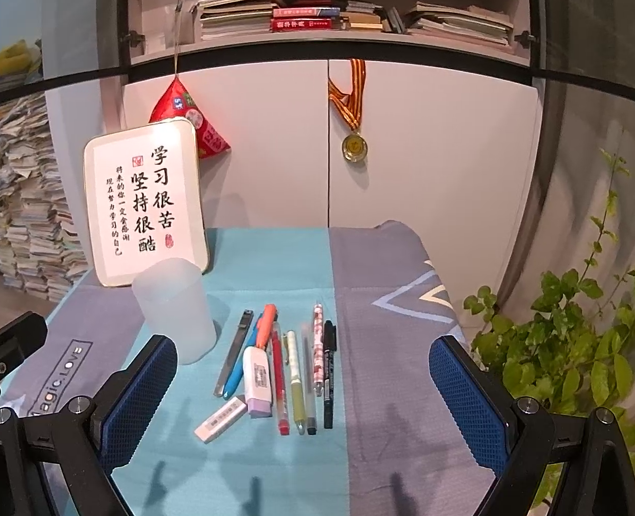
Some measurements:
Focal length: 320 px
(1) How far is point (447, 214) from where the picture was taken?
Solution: 753 millimeters.
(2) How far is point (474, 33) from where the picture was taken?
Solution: 598 millimeters.
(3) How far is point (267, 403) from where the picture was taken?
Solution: 272 millimeters.
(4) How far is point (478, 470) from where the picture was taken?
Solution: 208 millimeters.
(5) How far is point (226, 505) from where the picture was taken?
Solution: 190 millimeters.
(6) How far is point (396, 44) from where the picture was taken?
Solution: 564 millimeters.
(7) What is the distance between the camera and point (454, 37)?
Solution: 610 millimeters.
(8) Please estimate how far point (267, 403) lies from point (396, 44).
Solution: 704 millimeters.
